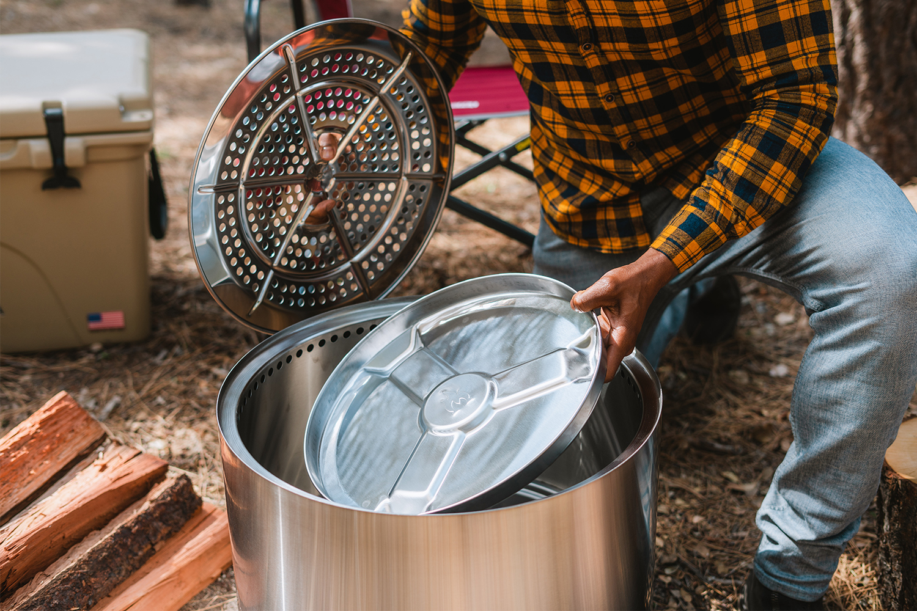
(1) I want to know how far the surface at (x=891, y=388) is from the black cooler latch at (x=57, y=152).
Solution: ~1.23 m
(2) depth of the black cooler latch at (x=57, y=152)
Solution: ~1.60 m
(3) Identify whichever of the surface at (x=891, y=388) and the surface at (x=582, y=124) lies farther from the camera.
Solution: the surface at (x=582, y=124)
(4) What's the spatial distance between the surface at (x=498, y=455) and the surface at (x=582, y=124)?
Solution: ~0.47 m
(5) From the camera, how far is the surface at (x=498, y=455)?
Solution: ~1.14 m
